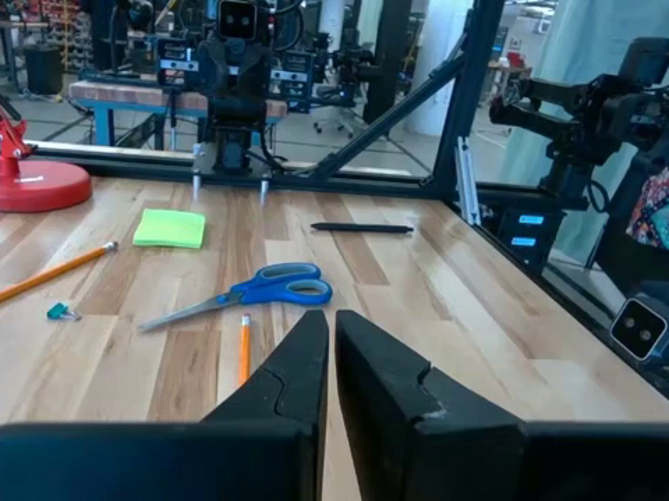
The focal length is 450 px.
What is the direct line distance between the surface at <114, 205> and the surface at <637, 416>?
60.3 centimeters.
Along the viewing direction, how far away is the surface at <114, 205>?
58.6 centimeters.
How far back from the lens is the surface at <225, 274>?
46.2 centimeters.
Quick one: depth of the surface at <314, 294>?
44.2 centimeters.
Let me know whether the surface at <43, 84> is farther from the camera than 700 centimeters.
No.
Is the surface at <310, 166> in excess of 170 centimeters from the lens?
No.
Straight-line distance, the surface at <237, 247> to the surface at <43, 84>?
607.9 centimeters.
How much is the distance from the surface at <310, 166> to the surface at <314, 294>?
40.1 centimeters.
